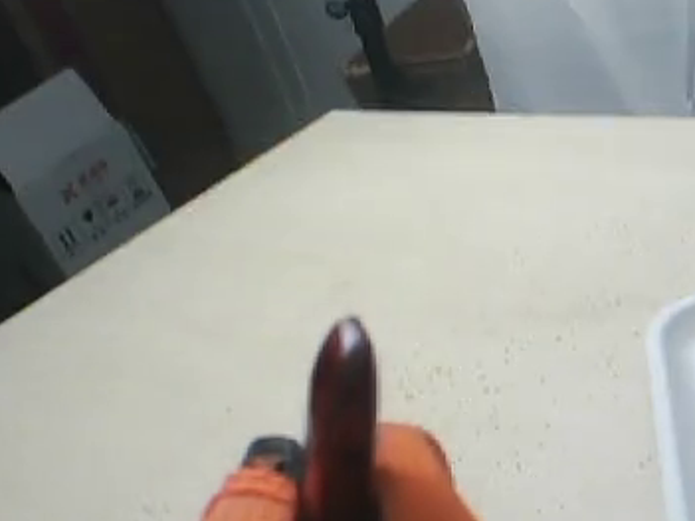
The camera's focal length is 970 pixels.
Pick the nearer of pixel <517, 430> and pixel <436, 466>. pixel <436, 466>
How far off is pixel <472, 355> from whoever took this picture? about 467 mm
Length of the straight line joining pixel <351, 476> and pixel <244, 508>? about 13 mm
Depth estimate for pixel <105, 22>, please. about 1688 mm
What's the camera's distance to pixel <573, 26>? about 802 mm
Measure how far pixel <517, 430> and pixel <472, 355> are from each other. about 65 mm
How far into the scene is pixel <351, 476>, counting from the camera? about 92 mm
Estimate the camera's range to pixel <244, 508>. about 98 mm
